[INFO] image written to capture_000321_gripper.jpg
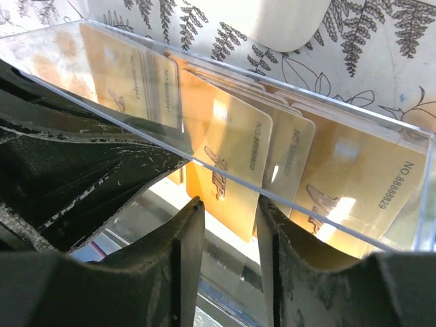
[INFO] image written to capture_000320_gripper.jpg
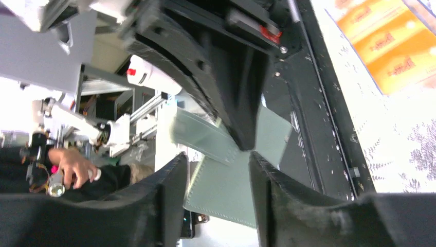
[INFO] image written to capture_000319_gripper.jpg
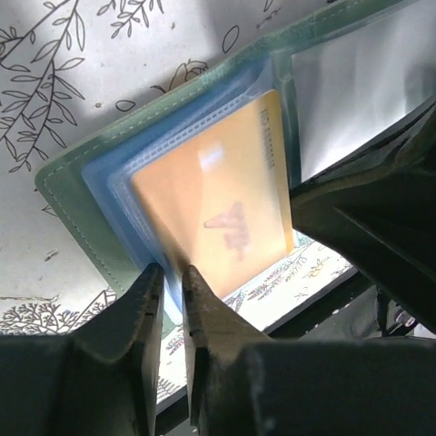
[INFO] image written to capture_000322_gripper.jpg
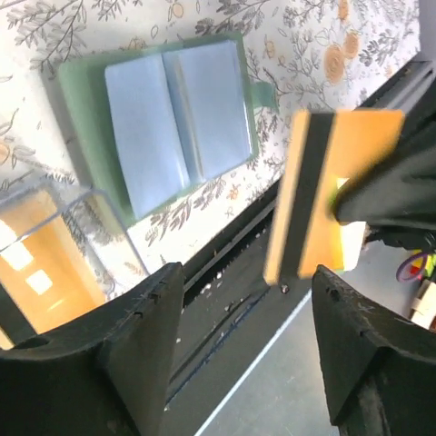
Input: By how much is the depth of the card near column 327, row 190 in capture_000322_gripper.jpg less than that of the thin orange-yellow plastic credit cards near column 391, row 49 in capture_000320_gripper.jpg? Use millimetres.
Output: 167 millimeters
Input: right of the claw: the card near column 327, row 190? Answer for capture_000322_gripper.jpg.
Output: yes
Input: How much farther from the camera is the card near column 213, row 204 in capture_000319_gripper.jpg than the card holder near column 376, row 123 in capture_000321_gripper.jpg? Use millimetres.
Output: 25 millimeters
